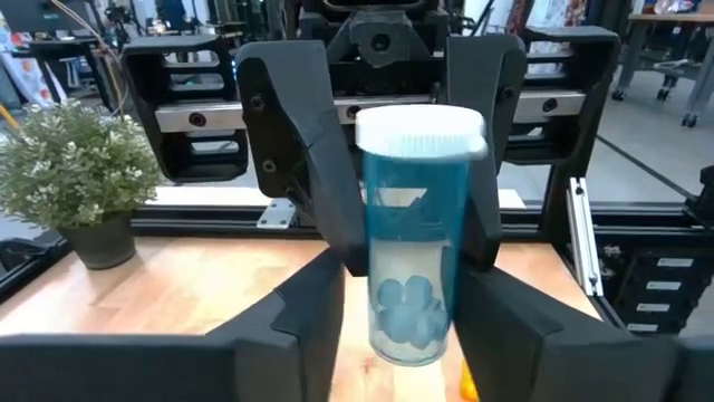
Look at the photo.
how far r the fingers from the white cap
5.1 centimetres.
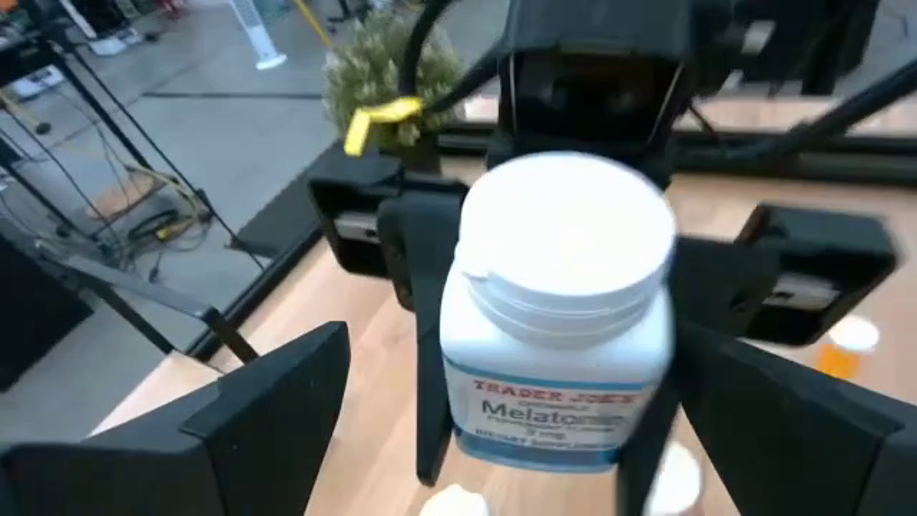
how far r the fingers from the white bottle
3.1 centimetres.
